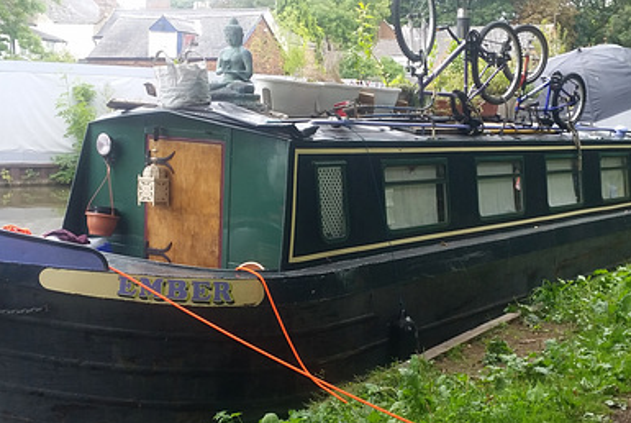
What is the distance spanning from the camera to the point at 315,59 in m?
15.8

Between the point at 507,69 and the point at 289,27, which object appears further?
the point at 289,27

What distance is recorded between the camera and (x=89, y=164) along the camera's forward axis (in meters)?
8.71

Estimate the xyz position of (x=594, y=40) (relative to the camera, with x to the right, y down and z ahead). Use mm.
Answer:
(11854, -7288, 37908)

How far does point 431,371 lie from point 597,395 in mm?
1446

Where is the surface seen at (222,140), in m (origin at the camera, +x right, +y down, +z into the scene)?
(-0.76, -0.58, 7.40)

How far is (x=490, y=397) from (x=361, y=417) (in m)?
0.97

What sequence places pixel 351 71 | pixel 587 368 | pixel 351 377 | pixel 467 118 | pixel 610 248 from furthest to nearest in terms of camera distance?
pixel 351 71
pixel 610 248
pixel 467 118
pixel 351 377
pixel 587 368

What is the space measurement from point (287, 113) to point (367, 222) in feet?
5.49

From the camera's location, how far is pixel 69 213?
28.7 ft

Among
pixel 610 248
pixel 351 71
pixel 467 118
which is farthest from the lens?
pixel 351 71

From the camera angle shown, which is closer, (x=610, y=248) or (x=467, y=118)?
(x=467, y=118)

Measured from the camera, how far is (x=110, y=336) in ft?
20.6

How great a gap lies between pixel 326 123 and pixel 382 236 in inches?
43.8

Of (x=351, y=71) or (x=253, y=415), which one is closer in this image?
(x=253, y=415)

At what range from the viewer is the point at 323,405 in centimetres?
600

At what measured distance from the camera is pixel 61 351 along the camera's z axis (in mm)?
6264

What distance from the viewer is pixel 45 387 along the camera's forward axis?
6.36 meters

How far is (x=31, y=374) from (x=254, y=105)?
3.27 metres

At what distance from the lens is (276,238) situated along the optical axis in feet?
23.2

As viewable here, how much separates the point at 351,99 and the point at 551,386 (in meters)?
4.32

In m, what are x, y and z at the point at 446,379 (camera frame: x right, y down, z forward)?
(0.92, 1.18, 6.18)

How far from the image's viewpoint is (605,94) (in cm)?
2548
